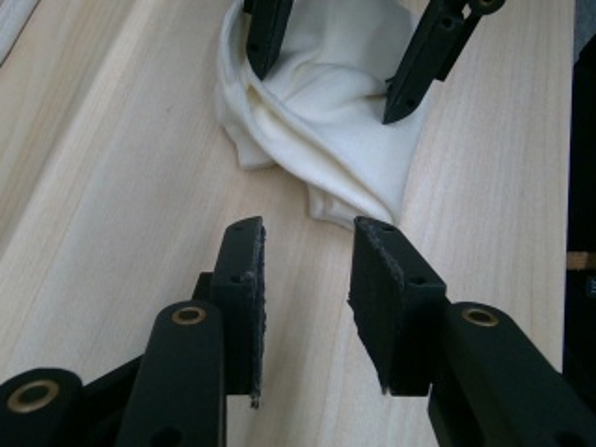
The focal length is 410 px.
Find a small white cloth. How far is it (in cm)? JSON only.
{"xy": [298, 118], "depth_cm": 13.8}
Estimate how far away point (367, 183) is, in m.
0.135
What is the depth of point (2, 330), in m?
0.136
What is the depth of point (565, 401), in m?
0.052
